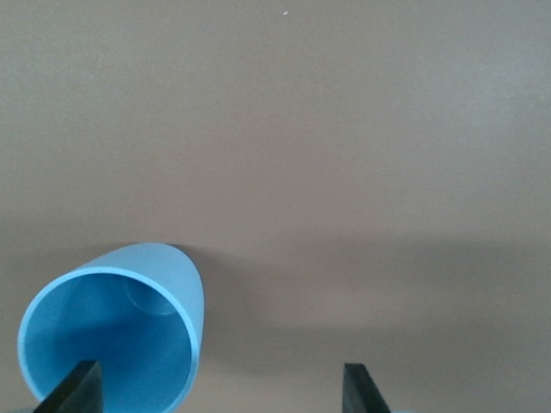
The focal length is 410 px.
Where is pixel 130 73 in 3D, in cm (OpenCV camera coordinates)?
(-9.2, -8.4, 25.8)

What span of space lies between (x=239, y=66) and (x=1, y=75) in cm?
15.2

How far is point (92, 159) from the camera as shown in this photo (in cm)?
26.4

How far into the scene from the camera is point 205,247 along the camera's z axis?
0.275m

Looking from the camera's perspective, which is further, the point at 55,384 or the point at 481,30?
the point at 481,30

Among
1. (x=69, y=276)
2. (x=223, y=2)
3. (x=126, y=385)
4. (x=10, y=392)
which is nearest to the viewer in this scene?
(x=69, y=276)

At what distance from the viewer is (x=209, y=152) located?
0.876 ft

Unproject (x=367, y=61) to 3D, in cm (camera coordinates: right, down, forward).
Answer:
(5.8, -9.1, 26.5)

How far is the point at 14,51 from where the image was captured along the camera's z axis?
25.3cm

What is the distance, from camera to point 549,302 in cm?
29.1

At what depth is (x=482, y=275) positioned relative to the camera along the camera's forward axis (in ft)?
0.938

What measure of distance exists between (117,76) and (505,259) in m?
0.284

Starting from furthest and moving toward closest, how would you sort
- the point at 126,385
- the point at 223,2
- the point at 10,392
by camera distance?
the point at 10,392, the point at 223,2, the point at 126,385

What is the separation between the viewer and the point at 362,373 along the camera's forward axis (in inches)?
5.37

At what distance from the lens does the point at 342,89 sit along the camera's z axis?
0.873 feet

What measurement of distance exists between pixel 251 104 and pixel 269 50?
35mm

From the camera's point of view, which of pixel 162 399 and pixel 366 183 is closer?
pixel 162 399

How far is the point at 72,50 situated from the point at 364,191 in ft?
0.681

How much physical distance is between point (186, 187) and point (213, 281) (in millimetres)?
67

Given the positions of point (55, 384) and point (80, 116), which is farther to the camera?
point (80, 116)

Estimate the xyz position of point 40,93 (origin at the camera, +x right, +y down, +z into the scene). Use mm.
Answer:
(-151, -72, 257)

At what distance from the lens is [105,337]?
9.18 inches

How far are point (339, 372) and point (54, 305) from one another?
7.68 inches
